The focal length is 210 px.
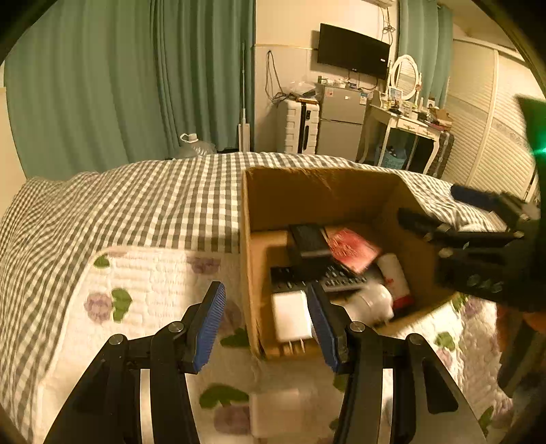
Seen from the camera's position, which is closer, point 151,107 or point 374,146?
point 151,107

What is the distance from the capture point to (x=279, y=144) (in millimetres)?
1772

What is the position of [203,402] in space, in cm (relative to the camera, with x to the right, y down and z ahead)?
(-6.3, 17.2, 15.6)

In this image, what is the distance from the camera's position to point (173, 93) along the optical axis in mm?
1546

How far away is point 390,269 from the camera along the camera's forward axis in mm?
243

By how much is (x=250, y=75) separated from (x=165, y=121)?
3.055ft

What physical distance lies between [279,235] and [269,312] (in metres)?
0.109

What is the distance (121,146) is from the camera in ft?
3.559

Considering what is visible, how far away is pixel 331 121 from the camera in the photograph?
4.825 feet

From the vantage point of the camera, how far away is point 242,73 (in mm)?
1526

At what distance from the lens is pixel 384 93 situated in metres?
1.408

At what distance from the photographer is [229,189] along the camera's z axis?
34.8cm

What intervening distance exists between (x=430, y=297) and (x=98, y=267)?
438 mm

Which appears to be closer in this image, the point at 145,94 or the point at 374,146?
the point at 145,94

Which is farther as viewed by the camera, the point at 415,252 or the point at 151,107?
the point at 151,107

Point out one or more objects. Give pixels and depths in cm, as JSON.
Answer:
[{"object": "white charger", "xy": [291, 317], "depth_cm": 20.6}, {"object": "small fridge", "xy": [341, 126], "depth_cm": 150.0}, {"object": "red rose-patterned case", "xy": [353, 248], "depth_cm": 26.5}, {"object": "black box", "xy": [309, 239], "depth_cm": 23.7}, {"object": "white floral quilt", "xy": [142, 290], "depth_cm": 22.0}, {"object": "grey checked cover", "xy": [136, 204], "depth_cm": 31.5}]

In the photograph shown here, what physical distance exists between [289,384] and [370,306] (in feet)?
0.400

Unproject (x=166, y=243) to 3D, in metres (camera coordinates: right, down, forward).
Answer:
(-0.135, 0.014, 0.267)
